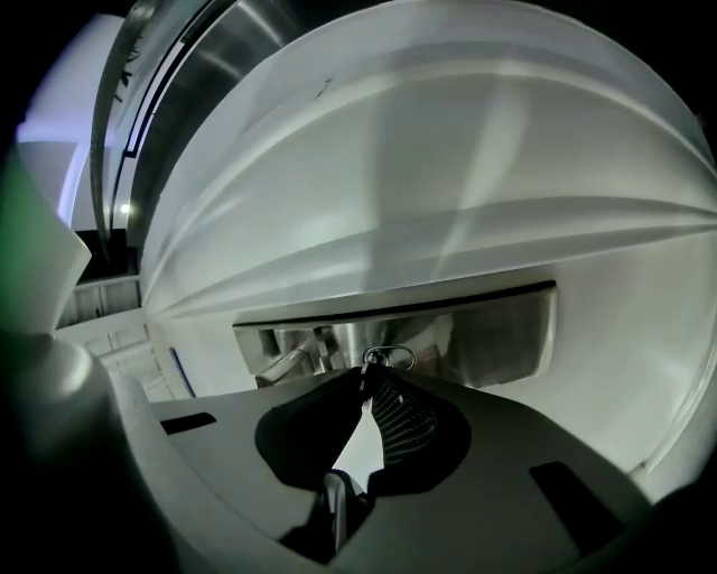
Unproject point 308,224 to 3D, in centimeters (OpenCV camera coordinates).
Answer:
(-3.0, -3.4, 8.8)

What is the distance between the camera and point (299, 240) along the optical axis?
0.093 meters

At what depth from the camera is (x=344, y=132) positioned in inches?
2.56

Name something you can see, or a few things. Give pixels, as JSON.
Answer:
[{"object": "key", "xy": [364, 373]}]

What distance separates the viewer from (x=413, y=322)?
108mm

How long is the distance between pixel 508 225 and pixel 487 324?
2.40 inches

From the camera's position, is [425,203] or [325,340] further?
[325,340]

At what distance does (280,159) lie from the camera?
0.075 m

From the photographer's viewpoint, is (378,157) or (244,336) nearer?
(378,157)

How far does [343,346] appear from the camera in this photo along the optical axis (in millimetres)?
129

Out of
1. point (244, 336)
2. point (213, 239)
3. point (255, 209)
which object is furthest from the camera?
point (244, 336)

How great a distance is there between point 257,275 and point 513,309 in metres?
0.176

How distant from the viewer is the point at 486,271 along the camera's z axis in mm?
78

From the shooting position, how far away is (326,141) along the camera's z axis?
0.223ft

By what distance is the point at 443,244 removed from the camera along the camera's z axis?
0.079 metres

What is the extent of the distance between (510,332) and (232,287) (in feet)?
0.714

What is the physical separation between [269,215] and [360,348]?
113 millimetres

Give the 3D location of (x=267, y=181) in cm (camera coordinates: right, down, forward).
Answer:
(-5.5, -6.1, 8.1)
